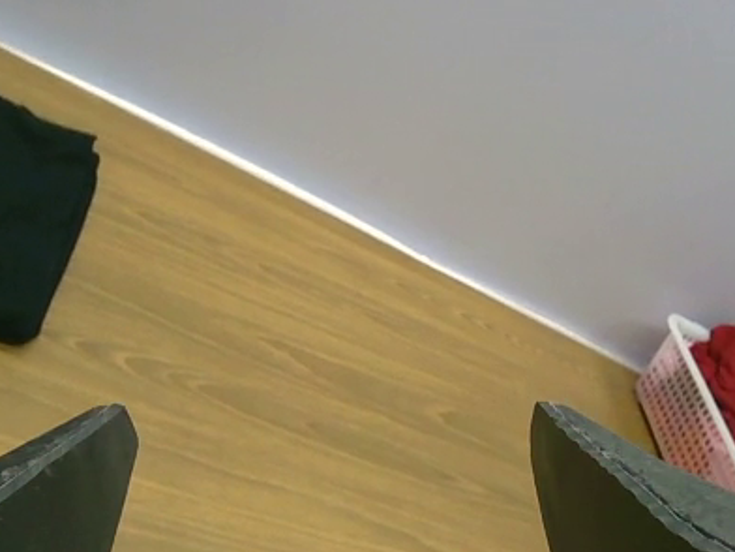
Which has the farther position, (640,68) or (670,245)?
(670,245)

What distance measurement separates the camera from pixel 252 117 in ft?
2.553

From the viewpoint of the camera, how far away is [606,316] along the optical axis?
3.177ft

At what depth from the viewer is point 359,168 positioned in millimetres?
819

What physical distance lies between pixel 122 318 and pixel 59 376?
7.8cm

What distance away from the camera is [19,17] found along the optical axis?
70.7 centimetres

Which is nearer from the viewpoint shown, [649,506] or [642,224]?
[649,506]

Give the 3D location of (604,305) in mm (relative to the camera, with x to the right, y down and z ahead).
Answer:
(308, 39, 956)

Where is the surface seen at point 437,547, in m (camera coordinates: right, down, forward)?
(0.056, 0.216, 0.569)

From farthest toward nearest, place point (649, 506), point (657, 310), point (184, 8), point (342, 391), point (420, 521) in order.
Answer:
point (657, 310), point (184, 8), point (342, 391), point (420, 521), point (649, 506)

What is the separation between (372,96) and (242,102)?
0.133 metres

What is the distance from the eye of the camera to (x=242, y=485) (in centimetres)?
50.6

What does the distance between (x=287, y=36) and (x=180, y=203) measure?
0.634ft

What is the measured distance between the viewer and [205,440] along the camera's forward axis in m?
0.514

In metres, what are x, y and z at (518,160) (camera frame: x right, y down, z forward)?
(0.165, -0.125, 0.820)

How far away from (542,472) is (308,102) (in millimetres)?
669

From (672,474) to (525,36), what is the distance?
69.2 centimetres

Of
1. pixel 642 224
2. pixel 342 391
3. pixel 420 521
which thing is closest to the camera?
pixel 420 521

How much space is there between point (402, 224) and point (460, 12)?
24.6 cm

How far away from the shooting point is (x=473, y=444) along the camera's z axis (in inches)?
27.12

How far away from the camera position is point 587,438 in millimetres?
118

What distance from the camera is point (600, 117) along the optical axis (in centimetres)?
78.8

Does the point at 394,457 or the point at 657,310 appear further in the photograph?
the point at 657,310
